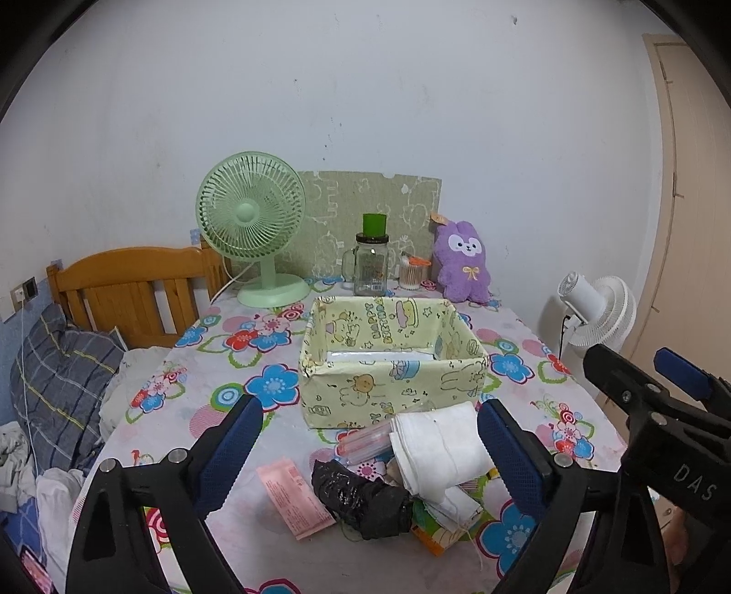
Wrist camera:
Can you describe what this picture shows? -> A gripper faces a table with a flowered cover, holding a cartoon-print storage box, a fan, a glass jar, a plush toy and a small pile of items, with a wooden headboard and a pale wall behind.
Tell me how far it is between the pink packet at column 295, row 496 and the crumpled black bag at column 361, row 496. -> Around 6.6 cm
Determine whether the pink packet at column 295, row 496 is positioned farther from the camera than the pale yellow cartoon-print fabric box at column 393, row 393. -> No
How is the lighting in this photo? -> Soft, fairly even indoor light
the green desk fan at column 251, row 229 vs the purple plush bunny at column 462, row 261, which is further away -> The purple plush bunny
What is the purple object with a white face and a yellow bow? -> A plush toy
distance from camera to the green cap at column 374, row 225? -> Around 57.1 cm
